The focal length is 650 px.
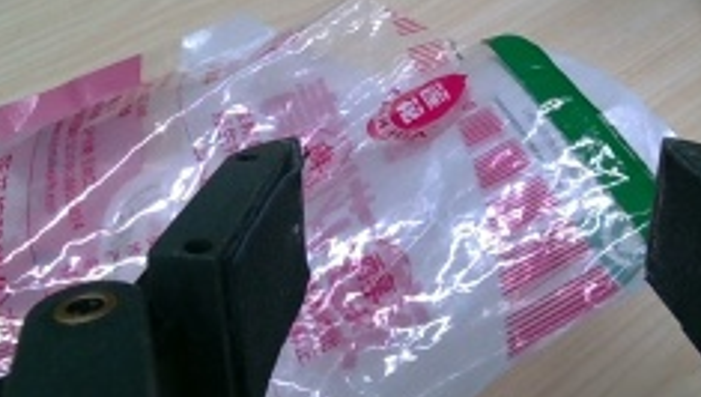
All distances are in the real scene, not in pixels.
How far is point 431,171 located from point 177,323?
0.301ft

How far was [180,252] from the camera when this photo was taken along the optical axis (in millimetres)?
73

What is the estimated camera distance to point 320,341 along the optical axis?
141mm

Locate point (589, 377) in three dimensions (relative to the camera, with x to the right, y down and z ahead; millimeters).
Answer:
(62, 47, 162)

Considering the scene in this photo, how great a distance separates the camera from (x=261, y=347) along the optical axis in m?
0.081

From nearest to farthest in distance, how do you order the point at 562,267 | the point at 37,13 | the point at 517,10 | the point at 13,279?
the point at 562,267 < the point at 13,279 < the point at 517,10 < the point at 37,13

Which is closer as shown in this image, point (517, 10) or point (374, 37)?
point (374, 37)

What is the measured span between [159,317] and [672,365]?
13.8 cm

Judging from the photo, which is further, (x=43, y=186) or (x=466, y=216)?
(x=43, y=186)

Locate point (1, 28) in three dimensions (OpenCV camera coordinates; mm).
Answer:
(-138, -68, 279)

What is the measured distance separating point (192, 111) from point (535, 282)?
99 mm

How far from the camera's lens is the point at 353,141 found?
167 mm

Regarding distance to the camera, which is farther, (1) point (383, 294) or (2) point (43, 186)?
(2) point (43, 186)

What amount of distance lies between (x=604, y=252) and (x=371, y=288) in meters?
0.051

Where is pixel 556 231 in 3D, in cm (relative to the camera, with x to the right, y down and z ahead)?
(4.6, 0.7, 13.9)

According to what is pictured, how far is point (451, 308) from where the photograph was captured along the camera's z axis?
0.138m

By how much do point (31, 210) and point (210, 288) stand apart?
0.398ft

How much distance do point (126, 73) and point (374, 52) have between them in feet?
0.282

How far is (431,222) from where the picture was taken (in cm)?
14.8

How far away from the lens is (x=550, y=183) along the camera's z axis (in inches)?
5.70

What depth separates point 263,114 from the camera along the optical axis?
17.4cm

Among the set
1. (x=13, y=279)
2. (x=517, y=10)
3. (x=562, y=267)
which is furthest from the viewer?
(x=517, y=10)

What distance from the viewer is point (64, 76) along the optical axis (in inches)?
10.08
